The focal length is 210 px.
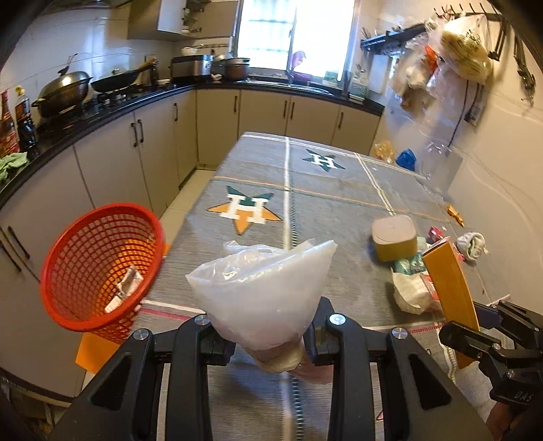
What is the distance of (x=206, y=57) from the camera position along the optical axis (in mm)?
1159

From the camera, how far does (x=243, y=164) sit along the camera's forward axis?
1.316ft

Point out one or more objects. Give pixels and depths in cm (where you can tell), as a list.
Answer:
- crumpled clear plastic bag (261, 288)
- grey star-patterned tablecloth (326, 200): 34.8 cm
- red mesh basket (98, 268)

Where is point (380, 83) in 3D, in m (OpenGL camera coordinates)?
(0.880, 1.135, -1.206)

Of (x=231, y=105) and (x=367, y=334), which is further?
(x=231, y=105)

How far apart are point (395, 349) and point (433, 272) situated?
85 mm

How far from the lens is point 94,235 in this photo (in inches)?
9.98

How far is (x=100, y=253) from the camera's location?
10.67 inches

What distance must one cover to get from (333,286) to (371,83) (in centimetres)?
189.6

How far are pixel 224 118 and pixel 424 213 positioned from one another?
1499 mm

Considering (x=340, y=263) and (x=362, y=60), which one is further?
(x=362, y=60)

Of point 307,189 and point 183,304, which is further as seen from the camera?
point 307,189

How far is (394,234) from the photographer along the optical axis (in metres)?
0.239

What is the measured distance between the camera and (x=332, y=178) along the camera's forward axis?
16.34 inches

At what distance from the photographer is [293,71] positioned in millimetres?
1453

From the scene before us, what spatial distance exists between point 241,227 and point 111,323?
19.6 centimetres

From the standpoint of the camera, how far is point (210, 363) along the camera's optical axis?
0.067 meters

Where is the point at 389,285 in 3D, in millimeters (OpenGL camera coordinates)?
(154, -77, -230)
